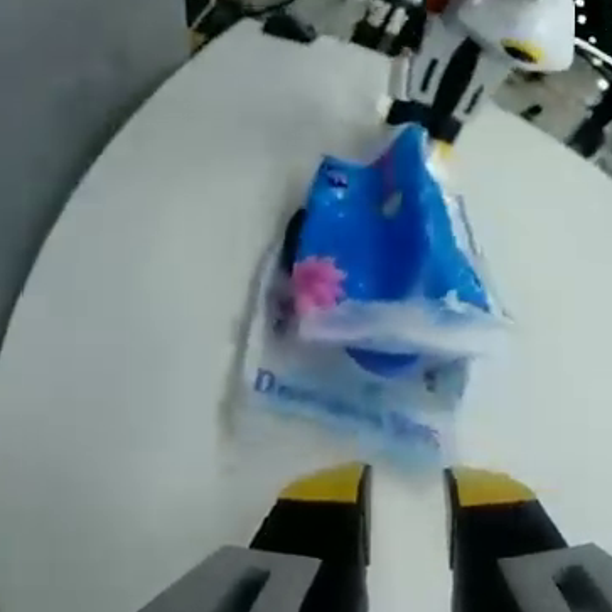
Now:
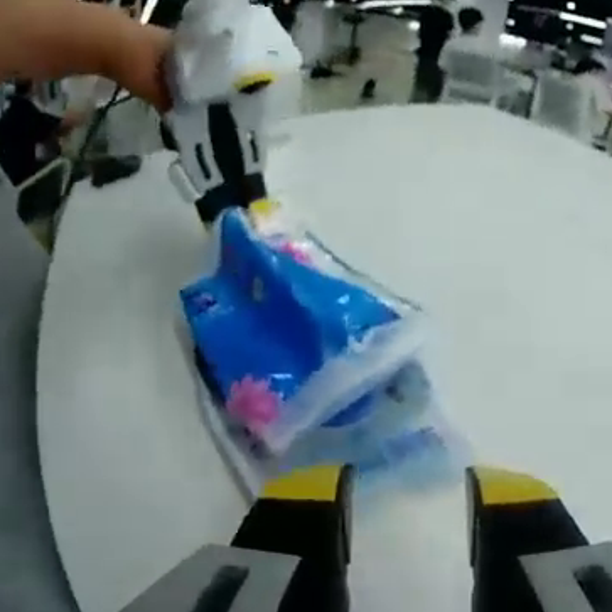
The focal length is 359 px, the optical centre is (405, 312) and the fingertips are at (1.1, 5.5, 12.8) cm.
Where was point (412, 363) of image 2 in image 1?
[463, 364]
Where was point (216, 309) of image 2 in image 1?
[342, 193]
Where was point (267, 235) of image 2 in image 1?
[431, 170]
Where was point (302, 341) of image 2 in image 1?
[398, 269]
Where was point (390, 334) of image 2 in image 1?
[474, 321]
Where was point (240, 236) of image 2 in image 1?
[411, 153]
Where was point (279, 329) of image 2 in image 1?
[385, 246]
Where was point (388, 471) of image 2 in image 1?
[379, 436]
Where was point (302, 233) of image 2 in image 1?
[455, 193]
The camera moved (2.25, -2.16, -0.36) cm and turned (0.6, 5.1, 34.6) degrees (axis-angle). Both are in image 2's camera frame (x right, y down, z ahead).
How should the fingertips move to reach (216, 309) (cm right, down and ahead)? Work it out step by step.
In image 1: (342, 193)
Lens distortion: too large to triangulate
Depth ≈ 18.8 cm
Right of the camera ≈ -11.0 cm
Down from the camera ≈ -0.2 cm
Offset = (right, down, depth) - fingertips = (-11.0, -0.2, 18.8) - (1.1, 5.5, 12.8) = (-12.1, -5.7, 6.0) cm
If I closed now, would that point be between the fingertips? no
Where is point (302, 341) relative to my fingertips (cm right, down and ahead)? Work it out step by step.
In image 1: (398, 269)
Lens distortion: small
Without the rotation = (398, 269) rotated by (-0.6, -5.1, -34.6) degrees = (346, 293)
Shift in y = 293 - 341 = -48 px
Pixels from centre = 293 - 312 = -19 px
Depth = (focal length · move down - pixels from centre · move ahead) / shift = (359 · (-2.16) - (-19) · (-0.36)) / (-48) = (-775.44 - 6.84) / (-48) = -782.28 / (-48) = 16.3 cm
Right of the camera = (x - centre x) · depth / focal length = (302 - 405) · 16.3 / 359 = -4.7 cm
Down from the camera = (y - centre y) · depth / focal length = (341 - 312) · 16.3 / 359 = 1.3 cm
Offset = (right, down, depth) - fingertips = (-4.7, 1.3, 16.3) - (1.1, 5.5, 12.8) = (-5.8, -4.2, 3.5) cm
If I closed now, would that point be between the fingertips? no
